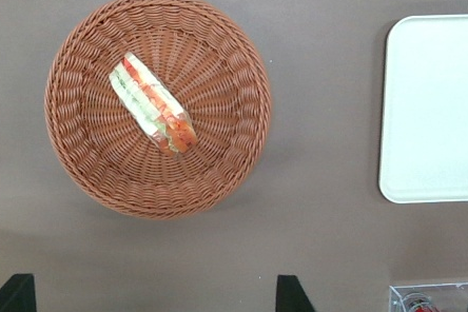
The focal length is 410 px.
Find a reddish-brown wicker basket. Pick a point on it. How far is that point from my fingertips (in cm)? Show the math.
Where the fingertips would meet: at (159, 280), depth ~ 16.3 cm
Reddish-brown wicker basket: at (201, 55), depth ~ 55.9 cm
Forward = object depth - fingertip depth = 55.9 - 16.3 = 39.6 cm
Right of the fingertips ~ 2.9 cm
Down from the fingertips ~ -18.2 cm
Distance = sqrt(forward**2 + right**2 + down**2) = sqrt(39.6**2 + 2.9**2 + (-18.2)**2) = 43.7 cm
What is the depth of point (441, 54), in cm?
56.5
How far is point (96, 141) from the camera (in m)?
0.58
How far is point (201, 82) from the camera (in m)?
0.57
